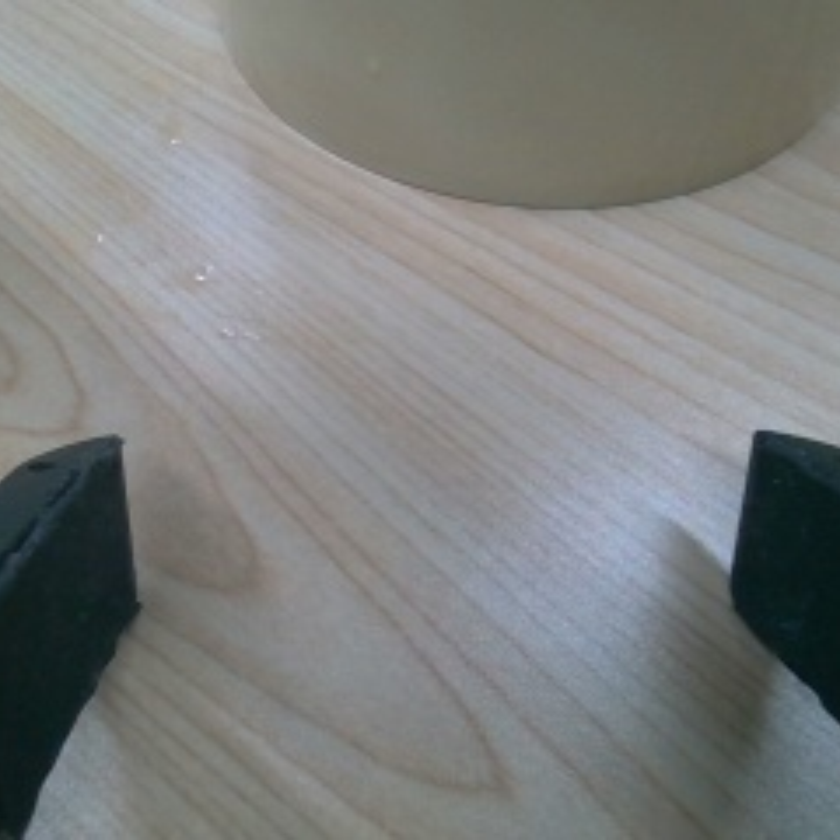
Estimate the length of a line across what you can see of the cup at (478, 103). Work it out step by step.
True size ≈ 10.1 cm
Opposite edges: (267, 103), (827, 103)
Size in the image = 827 - 267 = 560 px
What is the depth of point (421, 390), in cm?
11.6
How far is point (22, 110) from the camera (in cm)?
14.7
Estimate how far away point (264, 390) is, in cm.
11.6
